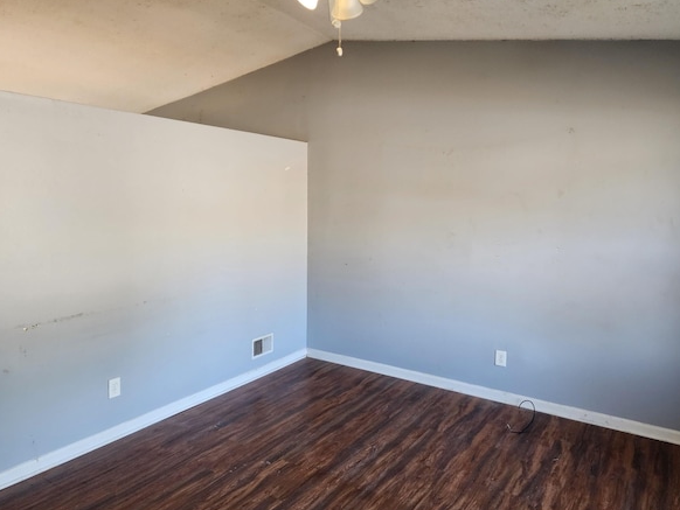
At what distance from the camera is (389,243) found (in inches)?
155

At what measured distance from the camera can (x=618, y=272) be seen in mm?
3037

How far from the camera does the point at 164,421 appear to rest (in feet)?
10.3

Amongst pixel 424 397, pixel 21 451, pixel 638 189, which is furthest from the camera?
pixel 424 397

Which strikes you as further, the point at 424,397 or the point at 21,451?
the point at 424,397

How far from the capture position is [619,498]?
238 centimetres

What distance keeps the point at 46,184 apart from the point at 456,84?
278 centimetres

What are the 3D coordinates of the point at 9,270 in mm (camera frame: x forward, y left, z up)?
(2349, 1652, -77)

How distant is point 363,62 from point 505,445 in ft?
10.1

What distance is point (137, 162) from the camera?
2.91 m

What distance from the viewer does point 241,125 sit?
4.57m

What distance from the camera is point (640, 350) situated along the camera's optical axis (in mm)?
3005

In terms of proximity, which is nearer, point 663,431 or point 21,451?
point 21,451

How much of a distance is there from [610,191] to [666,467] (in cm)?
167

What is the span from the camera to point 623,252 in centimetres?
302

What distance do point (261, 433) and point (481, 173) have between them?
7.87ft

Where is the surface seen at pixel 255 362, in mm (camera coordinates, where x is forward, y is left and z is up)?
(3905, 708, -900)

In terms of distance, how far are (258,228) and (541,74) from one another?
93.2 inches

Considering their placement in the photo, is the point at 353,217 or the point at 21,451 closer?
the point at 21,451

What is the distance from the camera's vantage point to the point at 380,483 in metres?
2.49

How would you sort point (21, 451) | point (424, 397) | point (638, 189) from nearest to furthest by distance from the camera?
point (21, 451)
point (638, 189)
point (424, 397)

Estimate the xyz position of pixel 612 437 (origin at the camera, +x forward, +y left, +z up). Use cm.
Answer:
(301, -177, -118)

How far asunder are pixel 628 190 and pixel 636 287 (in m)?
0.62
